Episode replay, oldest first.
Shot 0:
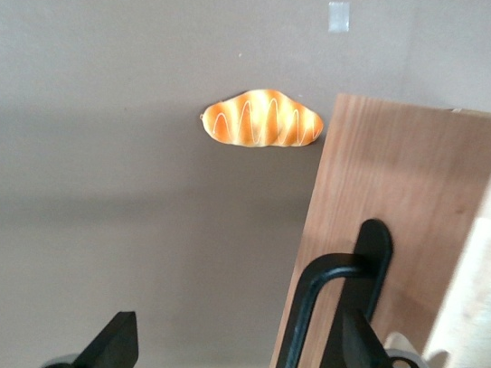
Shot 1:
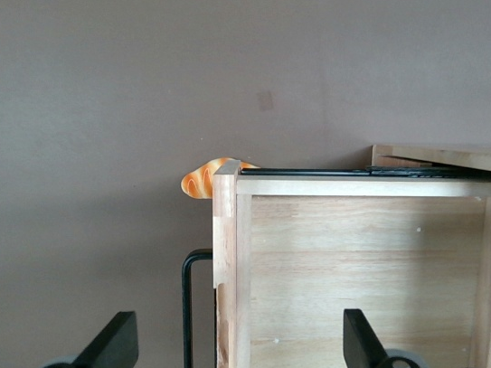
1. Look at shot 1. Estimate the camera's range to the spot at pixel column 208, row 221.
59.4 centimeters
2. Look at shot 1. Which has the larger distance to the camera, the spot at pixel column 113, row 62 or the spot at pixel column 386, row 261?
The spot at pixel column 113, row 62
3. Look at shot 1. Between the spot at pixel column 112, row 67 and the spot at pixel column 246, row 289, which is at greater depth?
The spot at pixel column 112, row 67
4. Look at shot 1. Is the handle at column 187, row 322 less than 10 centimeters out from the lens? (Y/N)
N
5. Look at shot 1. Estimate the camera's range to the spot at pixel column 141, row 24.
55.0 centimeters
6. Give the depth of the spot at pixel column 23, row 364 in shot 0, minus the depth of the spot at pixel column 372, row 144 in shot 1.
-12.1 centimeters
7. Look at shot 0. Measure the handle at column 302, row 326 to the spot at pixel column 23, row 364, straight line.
44.4 centimeters
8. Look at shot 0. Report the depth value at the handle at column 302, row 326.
17.3 centimeters
